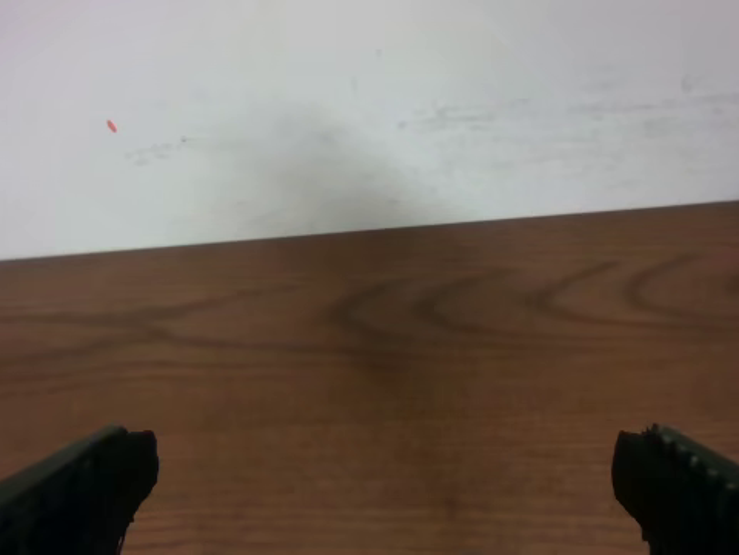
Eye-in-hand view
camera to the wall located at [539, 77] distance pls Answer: Around 40.2 cm.
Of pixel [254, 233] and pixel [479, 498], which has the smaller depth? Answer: Pixel [479, 498].
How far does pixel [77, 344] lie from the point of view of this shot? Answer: Around 51.8 cm.
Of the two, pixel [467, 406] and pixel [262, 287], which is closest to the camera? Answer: Pixel [467, 406].
